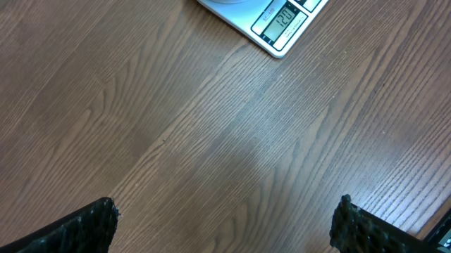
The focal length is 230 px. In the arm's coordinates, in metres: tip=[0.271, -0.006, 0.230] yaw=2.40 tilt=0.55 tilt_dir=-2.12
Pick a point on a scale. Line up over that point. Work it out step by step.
Scale: pixel (273, 21)
Going straight down, the gripper lands at: (244, 164)
Gap right in the image: about 0.041 m
Gap up in the image: about 0.207 m
Image right, in the arm's axes = (cos(yaw), sin(yaw)) = (cos(2.40), sin(2.40)) = (-0.737, 0.675)
Image up, in the arm's axes = (-sin(yaw), cos(yaw)) = (-0.675, -0.737)
Move = gap right * image right + gap up * image up = 0.041 * (-0.737, 0.675) + 0.207 * (-0.675, -0.737) = (-0.170, -0.125) m
Goal = tip + move = (0.271, -0.006) + (-0.170, -0.125) = (0.101, -0.131) m
Length of the move = sqrt((-0.170)^2 + (-0.125)^2) = 0.211 m
Lined up already (within 0.02 m)? 0.211 >= 0.02, so no
